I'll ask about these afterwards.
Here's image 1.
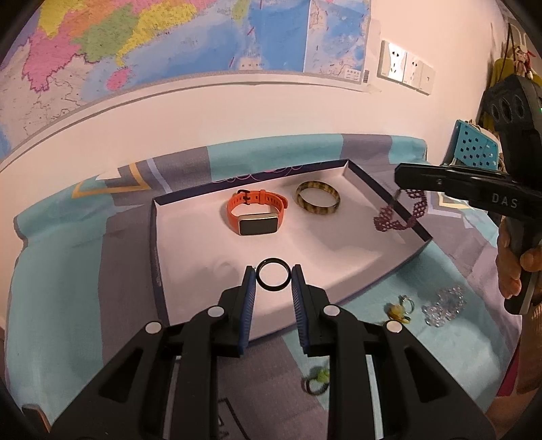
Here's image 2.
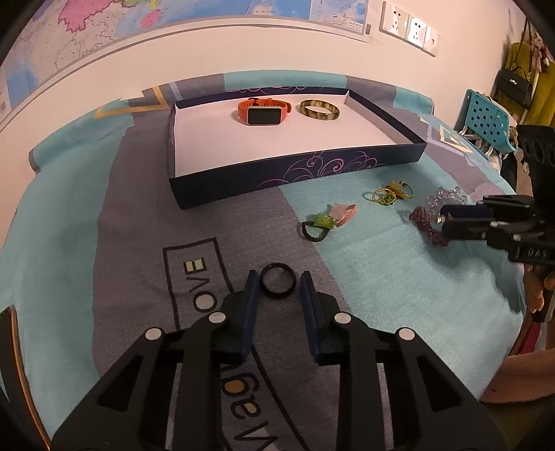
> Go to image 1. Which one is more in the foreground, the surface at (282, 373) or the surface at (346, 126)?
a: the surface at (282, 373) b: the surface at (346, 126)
a
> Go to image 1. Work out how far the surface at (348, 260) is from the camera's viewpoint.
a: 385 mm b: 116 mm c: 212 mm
c
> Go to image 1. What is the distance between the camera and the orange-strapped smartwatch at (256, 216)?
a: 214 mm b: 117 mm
a
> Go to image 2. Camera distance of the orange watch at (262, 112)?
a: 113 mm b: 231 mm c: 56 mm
b
